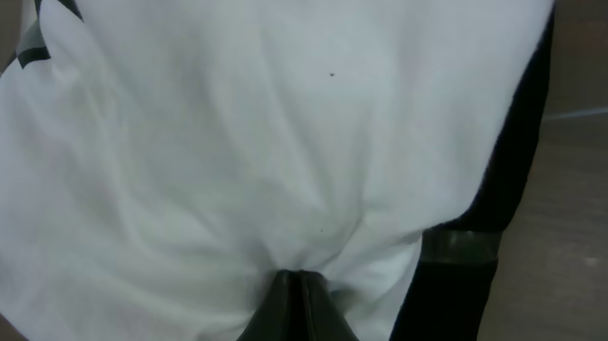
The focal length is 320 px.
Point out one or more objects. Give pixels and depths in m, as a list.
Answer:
- white garment [287,141]: 0.160 m

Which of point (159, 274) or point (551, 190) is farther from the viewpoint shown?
point (551, 190)

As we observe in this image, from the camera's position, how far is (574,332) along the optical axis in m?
0.170

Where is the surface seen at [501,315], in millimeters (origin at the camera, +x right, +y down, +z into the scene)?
(110, 81, 176)

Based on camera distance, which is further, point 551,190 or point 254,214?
point 551,190

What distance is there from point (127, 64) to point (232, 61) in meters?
0.057

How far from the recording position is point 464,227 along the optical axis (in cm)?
16.9

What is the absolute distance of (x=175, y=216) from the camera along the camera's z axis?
155 mm

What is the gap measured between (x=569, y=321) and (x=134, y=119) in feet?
0.841

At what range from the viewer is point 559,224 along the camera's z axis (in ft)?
0.565

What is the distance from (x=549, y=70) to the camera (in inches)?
6.82

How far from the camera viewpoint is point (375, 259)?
145 mm

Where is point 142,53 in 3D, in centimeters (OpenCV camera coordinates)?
(-8.7, -6.3, 17.0)

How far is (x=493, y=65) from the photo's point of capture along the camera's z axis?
0.165 meters

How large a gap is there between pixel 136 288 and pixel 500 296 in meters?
0.192

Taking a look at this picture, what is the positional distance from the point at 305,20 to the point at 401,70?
5.8 cm

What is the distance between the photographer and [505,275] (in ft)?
0.577
